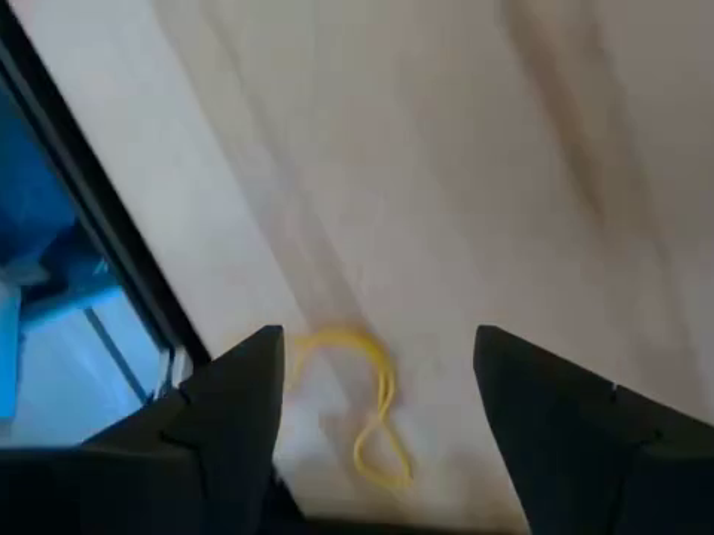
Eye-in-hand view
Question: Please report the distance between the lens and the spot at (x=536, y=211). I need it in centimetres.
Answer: 13.3

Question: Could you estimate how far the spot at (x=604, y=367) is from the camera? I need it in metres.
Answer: 0.144

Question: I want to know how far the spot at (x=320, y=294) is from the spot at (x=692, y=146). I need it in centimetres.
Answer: 11.9

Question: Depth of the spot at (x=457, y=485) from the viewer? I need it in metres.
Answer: 0.193

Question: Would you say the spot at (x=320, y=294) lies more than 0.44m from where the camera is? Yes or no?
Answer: No

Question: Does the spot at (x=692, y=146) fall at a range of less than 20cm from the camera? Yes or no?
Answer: Yes

